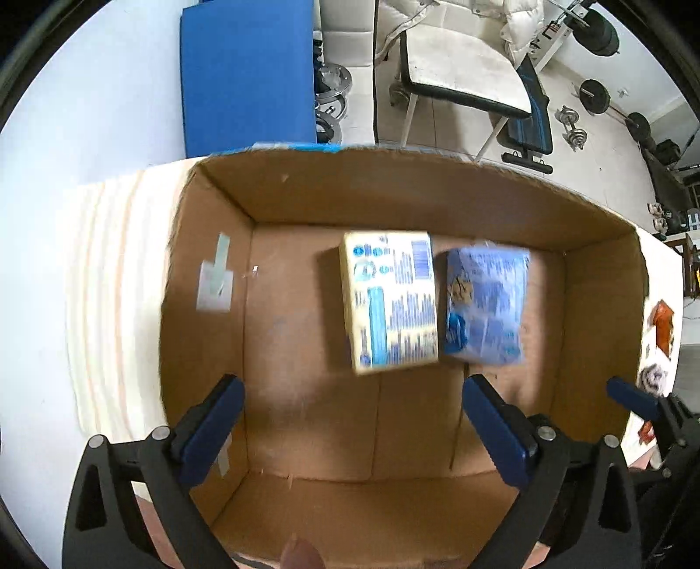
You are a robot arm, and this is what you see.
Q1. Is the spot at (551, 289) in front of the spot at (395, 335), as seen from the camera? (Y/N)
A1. N

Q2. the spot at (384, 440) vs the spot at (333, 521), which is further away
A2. the spot at (384, 440)

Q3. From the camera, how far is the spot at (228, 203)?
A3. around 16.5 cm

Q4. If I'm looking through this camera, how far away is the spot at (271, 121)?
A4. around 44.7 cm

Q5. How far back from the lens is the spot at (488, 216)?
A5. around 17.4 cm

